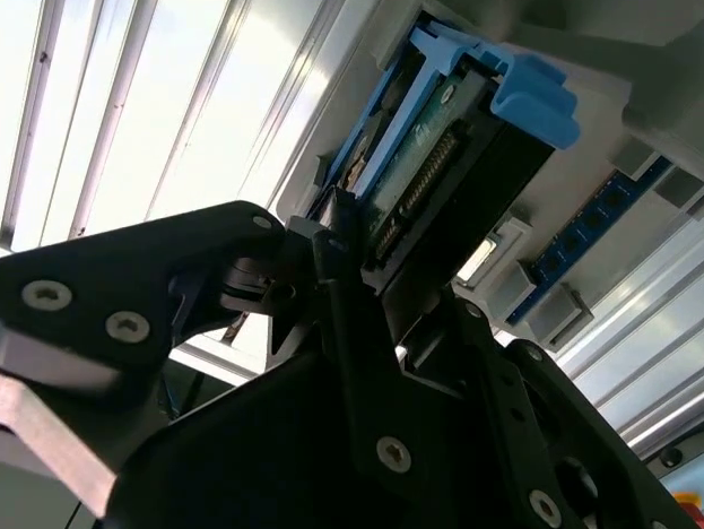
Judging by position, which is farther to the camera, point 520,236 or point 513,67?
point 520,236

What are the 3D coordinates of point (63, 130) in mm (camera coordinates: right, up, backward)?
(-165, 77, -252)

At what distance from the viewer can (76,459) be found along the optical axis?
60 millimetres

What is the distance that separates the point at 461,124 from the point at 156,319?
0.077 metres

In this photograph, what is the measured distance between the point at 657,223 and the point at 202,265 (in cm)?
27.6

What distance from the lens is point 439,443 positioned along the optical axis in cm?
7.7

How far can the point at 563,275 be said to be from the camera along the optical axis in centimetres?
26.6

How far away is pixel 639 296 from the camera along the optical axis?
11.95 inches

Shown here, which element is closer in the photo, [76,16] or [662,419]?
[76,16]

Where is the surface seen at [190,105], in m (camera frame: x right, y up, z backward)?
(-0.089, 0.087, -0.243)

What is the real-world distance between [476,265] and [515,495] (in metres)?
0.213

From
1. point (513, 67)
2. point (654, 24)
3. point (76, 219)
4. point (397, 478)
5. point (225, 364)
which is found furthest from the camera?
point (225, 364)

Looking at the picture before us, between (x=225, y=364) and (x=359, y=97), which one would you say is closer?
(x=359, y=97)

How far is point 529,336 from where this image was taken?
303mm

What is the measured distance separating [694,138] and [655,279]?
0.230 metres

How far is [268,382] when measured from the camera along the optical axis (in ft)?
0.249

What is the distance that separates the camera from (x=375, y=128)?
0.181 m

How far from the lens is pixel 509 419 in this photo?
3.22 inches

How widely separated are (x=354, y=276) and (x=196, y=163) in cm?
19.0

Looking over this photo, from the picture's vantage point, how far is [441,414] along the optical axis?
0.083 m

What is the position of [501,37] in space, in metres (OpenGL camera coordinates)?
(0.072, 0.110, -0.216)

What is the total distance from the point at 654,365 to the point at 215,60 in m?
0.366

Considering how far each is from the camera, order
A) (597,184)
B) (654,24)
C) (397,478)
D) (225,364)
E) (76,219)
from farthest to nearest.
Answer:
(225,364) > (76,219) > (597,184) > (654,24) > (397,478)
